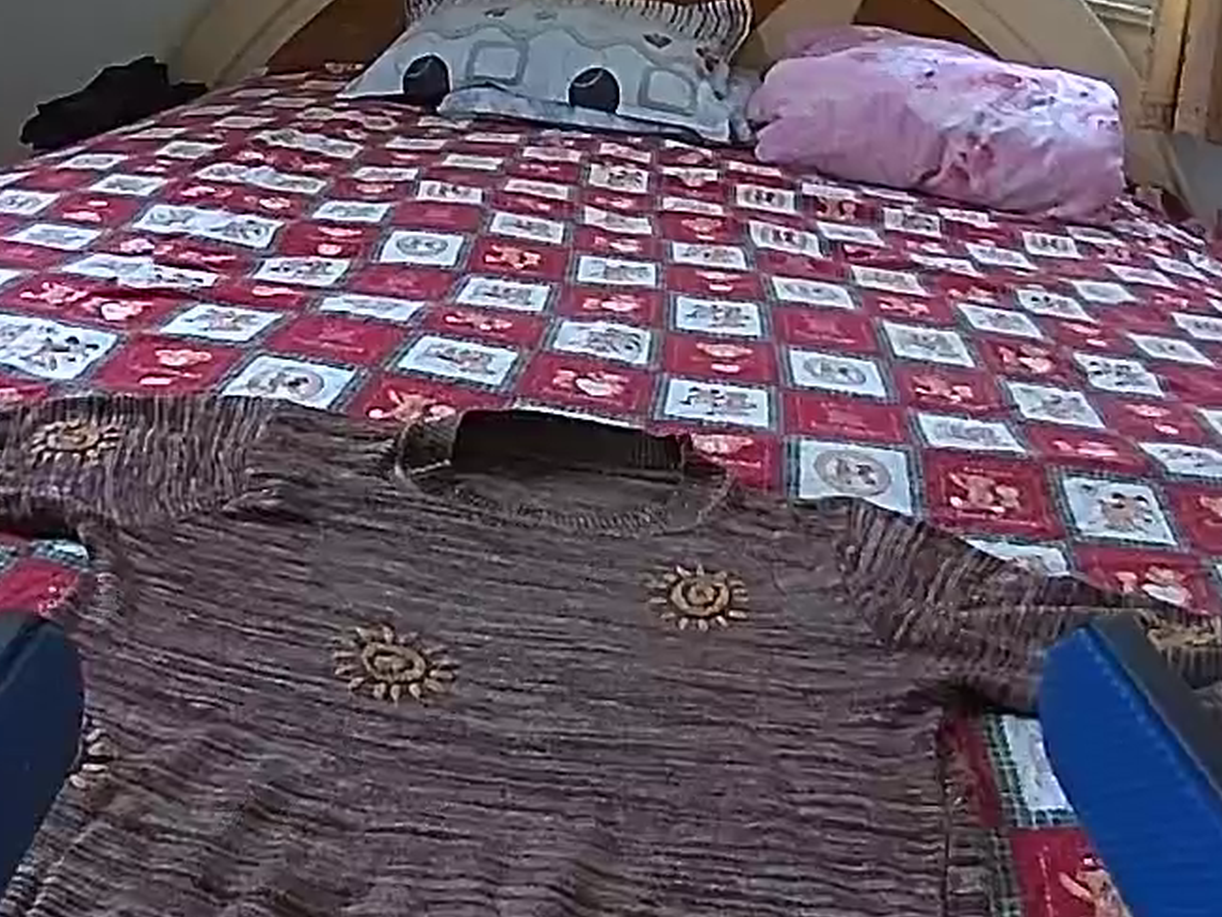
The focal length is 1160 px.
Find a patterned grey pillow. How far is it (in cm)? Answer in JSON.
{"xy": [477, 49], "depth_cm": 179.9}
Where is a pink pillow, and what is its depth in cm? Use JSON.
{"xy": [897, 110], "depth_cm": 161.6}
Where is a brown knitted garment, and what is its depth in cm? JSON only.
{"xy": [499, 908], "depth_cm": 34.7}
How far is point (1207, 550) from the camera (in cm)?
65.8
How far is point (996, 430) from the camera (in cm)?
82.0
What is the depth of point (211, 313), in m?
0.873
